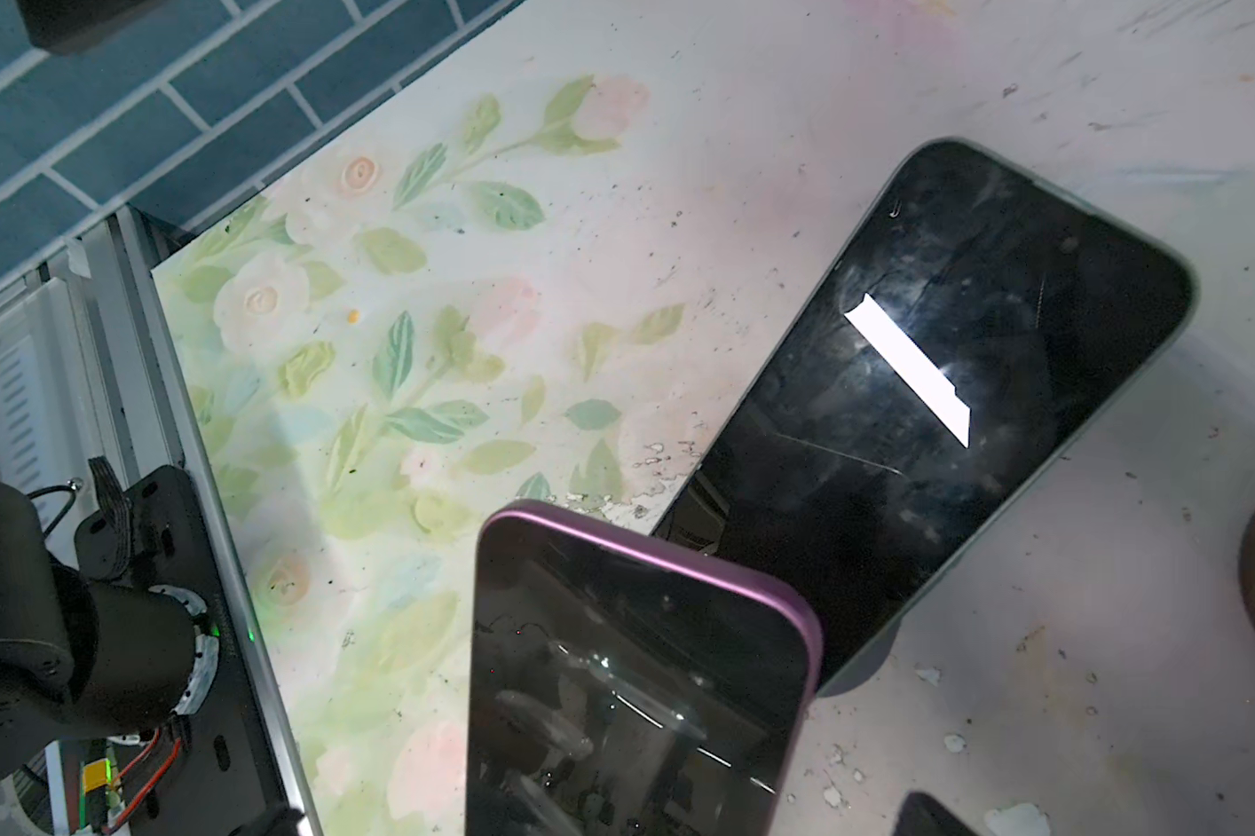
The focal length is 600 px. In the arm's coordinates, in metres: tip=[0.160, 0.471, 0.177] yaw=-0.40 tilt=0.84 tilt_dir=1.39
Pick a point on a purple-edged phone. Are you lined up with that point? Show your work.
Purple-edged phone: pixel (648, 653)
Spot straight below the gripper: (621, 800)
Gap right in the image ≈ 0.009 m
Gap up in the image ≈ 0.027 m
Image right, in the arm's axes = (cos(yaw), sin(yaw)) = (cos(-0.40), sin(-0.40)) = (0.921, -0.389)
Image up, in the arm's axes = (-sin(yaw), cos(yaw)) = (0.389, 0.921)
Move = gap right × image right + gap up × image up = 0.009 × (0.921, -0.389) + 0.027 × (0.389, 0.921) = (0.019, 0.021) m
Goal = tip + move = (0.160, 0.471) + (0.019, 0.021) = (0.179, 0.492) m
Distance to move = √(0.019² + 0.021²) = 0.028 m
Lined up (within 0.02 m)? 0.028 ≥ 0.02, so no
